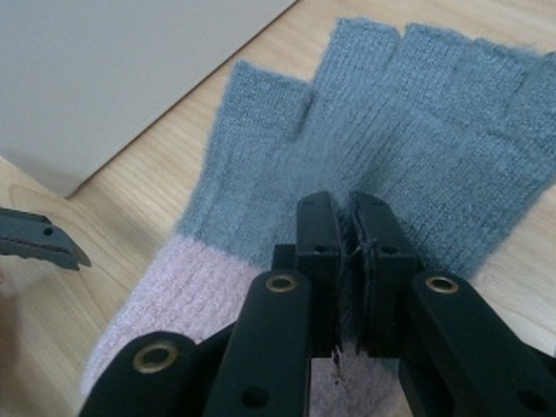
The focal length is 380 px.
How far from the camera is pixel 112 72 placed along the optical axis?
218 millimetres

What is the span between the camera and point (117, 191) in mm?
240

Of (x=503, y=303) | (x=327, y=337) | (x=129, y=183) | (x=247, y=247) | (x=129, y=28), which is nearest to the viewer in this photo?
(x=327, y=337)

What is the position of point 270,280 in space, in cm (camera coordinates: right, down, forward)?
(-0.1, 1.4, 7.2)

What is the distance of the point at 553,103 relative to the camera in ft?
0.292

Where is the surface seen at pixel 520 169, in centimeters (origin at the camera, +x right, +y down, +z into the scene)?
(6.1, -1.0, 9.1)

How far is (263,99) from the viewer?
124 mm

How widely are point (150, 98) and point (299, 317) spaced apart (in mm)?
223

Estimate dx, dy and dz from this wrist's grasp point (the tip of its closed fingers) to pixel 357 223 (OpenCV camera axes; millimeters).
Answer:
(4, -3, -17)

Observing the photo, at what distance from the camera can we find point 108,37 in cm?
20.4

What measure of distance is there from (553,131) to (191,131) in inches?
8.30

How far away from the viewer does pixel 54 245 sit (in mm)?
145

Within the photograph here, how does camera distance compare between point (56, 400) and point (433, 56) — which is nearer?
point (433, 56)

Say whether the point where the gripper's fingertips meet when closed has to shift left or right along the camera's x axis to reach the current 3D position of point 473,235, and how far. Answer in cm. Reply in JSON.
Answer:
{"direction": "right", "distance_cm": 3.6}

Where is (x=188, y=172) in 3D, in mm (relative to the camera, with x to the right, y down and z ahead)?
(-56, -22, 241)

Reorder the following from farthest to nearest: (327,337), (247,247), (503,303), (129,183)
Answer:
1. (129,183)
2. (503,303)
3. (247,247)
4. (327,337)

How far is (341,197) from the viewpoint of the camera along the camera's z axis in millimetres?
116

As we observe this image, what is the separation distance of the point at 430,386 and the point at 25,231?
146 millimetres

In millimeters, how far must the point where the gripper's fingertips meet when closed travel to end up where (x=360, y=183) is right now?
17

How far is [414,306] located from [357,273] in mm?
24

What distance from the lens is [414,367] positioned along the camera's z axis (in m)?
0.070

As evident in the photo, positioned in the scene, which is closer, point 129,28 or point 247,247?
point 247,247

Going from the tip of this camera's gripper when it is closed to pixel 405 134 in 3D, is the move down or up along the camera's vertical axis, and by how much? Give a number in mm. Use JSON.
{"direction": "up", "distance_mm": 28}

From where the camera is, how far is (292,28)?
11.35 inches

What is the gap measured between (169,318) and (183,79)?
17.2 cm

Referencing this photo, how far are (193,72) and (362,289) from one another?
0.221 meters

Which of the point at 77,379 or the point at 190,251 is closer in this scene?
the point at 190,251
